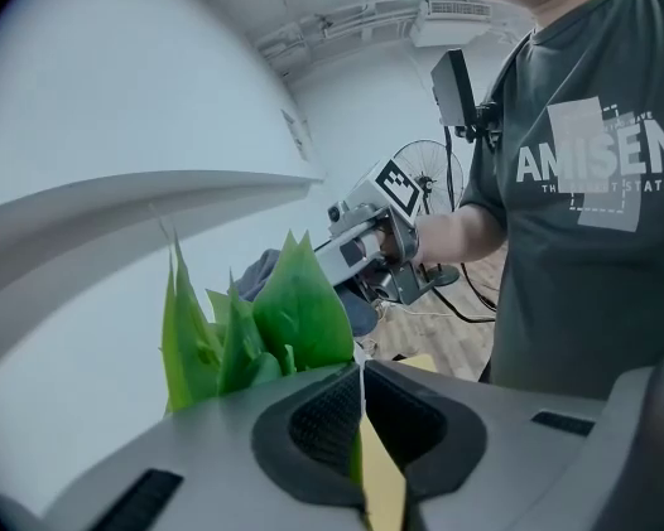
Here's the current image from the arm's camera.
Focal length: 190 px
Say the depth of point column 475, row 347. ~103.4 cm
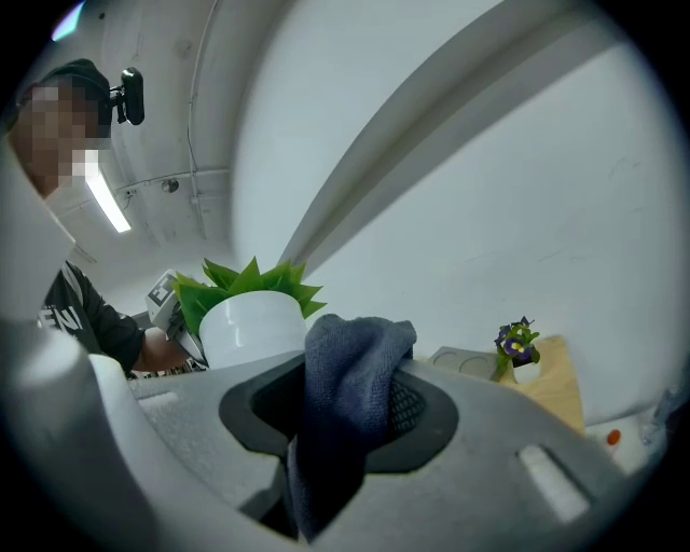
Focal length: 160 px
Say the depth of point column 466, row 229. ~38.1 cm
